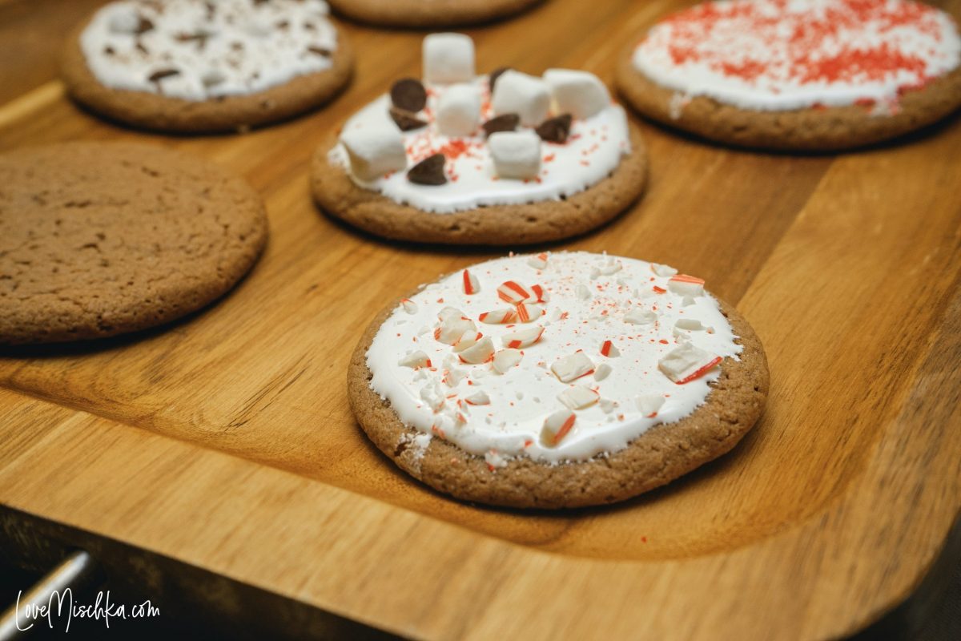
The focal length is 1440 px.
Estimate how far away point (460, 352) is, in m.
0.275
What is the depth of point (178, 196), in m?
0.343
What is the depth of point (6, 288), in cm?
31.0
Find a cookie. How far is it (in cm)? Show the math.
Location: (556, 379)
Edge pixels: (347, 390), (765, 370)
Apparent size = √((765 − 347)² + (390 − 370)²) = 418 px
Real size ≈ 7.9 cm
Depth = focal length × real size / apparent size = 1440 × 7.9 / 418 = 27.2 cm
